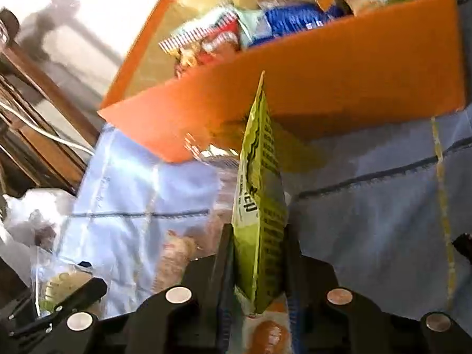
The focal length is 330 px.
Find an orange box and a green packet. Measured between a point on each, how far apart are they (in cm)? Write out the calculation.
Orange box: pixel (385, 65), depth: about 19.6 cm
Green packet: pixel (259, 217), depth: about 10.0 cm
Offset in the image plane: about 11.2 cm
Depth offset = 19.6 - 10.0 = 9.6 cm
Total distance = sqrt(offset in the image plane^2 + depth offset^2) = sqrt(11.2^2 + 9.6^2) = 14.8 cm
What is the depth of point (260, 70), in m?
0.221
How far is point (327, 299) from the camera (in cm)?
7.5
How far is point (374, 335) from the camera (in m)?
0.060
